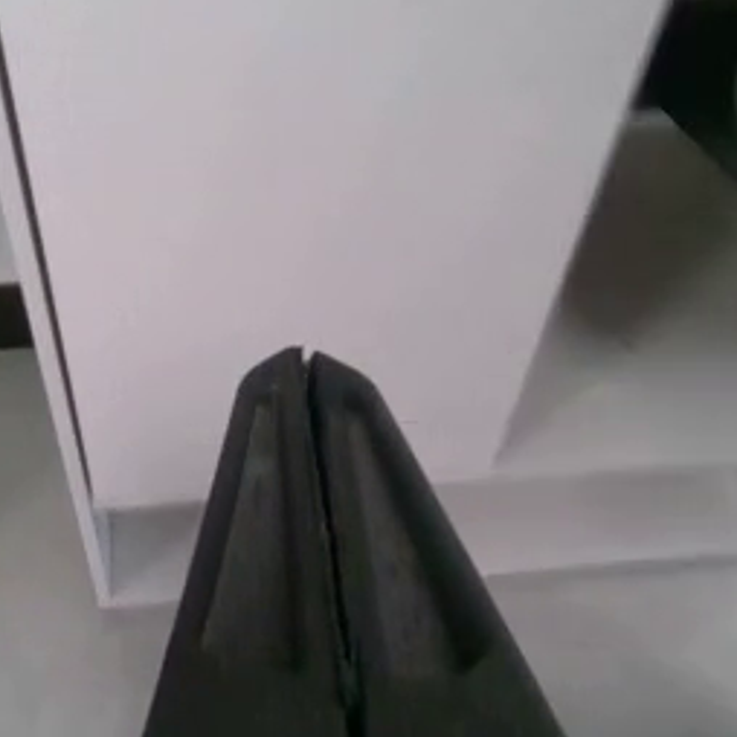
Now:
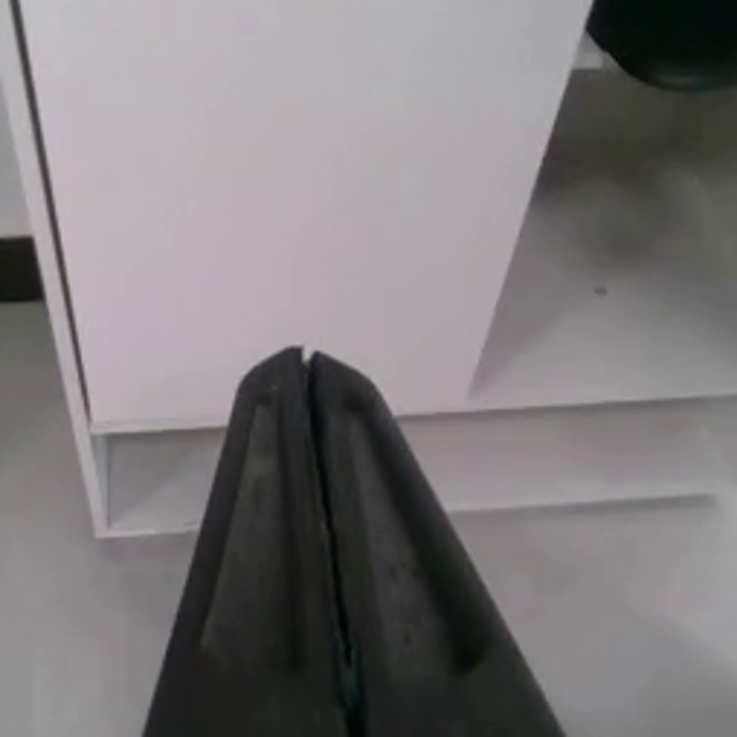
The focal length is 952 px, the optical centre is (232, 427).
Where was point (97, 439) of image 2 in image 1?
[97, 511]
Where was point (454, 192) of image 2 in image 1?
[485, 261]
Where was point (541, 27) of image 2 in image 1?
[585, 90]
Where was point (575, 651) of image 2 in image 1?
[606, 728]
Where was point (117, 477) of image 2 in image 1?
[120, 550]
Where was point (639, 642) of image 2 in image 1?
[673, 718]
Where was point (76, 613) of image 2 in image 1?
[77, 689]
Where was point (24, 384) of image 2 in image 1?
[21, 437]
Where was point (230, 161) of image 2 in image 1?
[244, 232]
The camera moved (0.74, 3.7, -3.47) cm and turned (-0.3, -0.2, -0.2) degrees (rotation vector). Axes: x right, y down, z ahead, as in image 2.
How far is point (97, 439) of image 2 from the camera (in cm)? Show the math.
Same point in image 1: (97, 511)
Lens distortion: small
With the camera's turn undone = (97, 511) rotated by (0.3, 0.2, 0.2) degrees = (100, 505)
Parallax in y = 505 - 439 = 66 px
Pixels from centre = 505 - 427 = 78 px
Depth = (focal length * move down - pixels from centre * move ahead) / parallax = (952 * 3.7 - 78 * (-3.47)) / 66 = (3522.4 - (-270.66)) / 66 = 3793.06 / 66 = 57.5 cm
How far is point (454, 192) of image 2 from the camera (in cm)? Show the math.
Same point in image 1: (485, 261)
Lens distortion: small
With the camera's turn undone = (485, 261) rotated by (0.3, 0.2, 0.2) degrees = (489, 257)
Parallax in y = 257 - 192 = 65 px
Pixels from centre = 257 - 427 = -170 px
Depth = (focal length * move down - pixels from centre * move ahead) / parallax = (952 * 3.7 - (-170) * (-3.47)) / 65 = (3522.4 - 589.9) / 65 = 2932.5 / 65 = 45.1 cm
